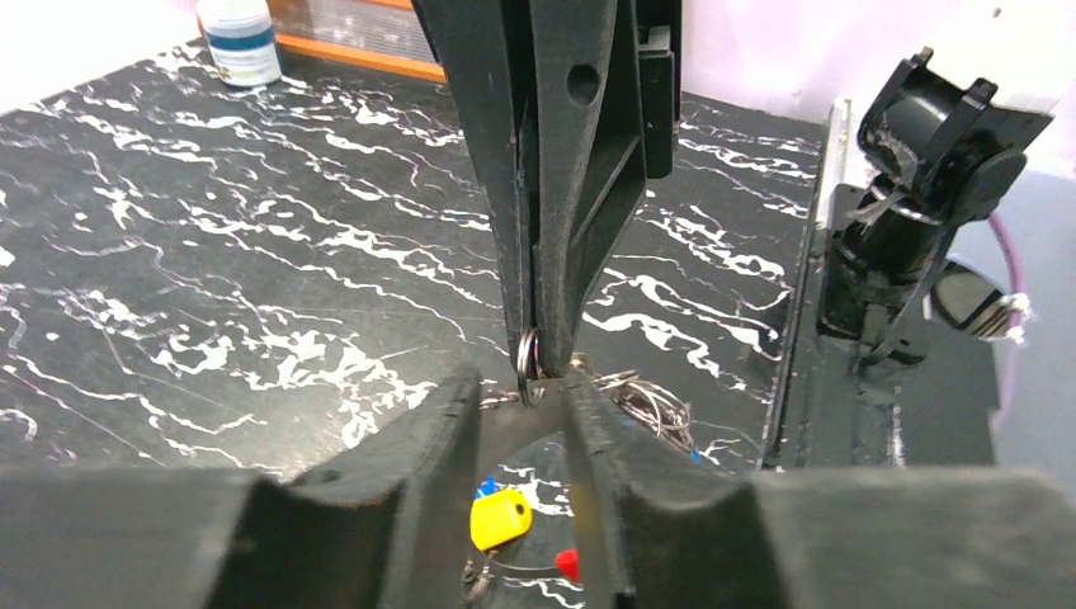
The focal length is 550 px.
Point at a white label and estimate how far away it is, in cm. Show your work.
Position in the image: (248, 69)
Edges: (217, 67), (279, 64)
Apparent span = sqrt((279 - 217)^2 + (67 - 64)^2) = 62 px
True span: about 5.9 cm
Depth = focal length * true span / apparent span = 550 * 5.9 / 62 = 52.3 cm
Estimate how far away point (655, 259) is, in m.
0.420
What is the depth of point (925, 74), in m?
0.329
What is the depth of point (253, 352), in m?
0.335
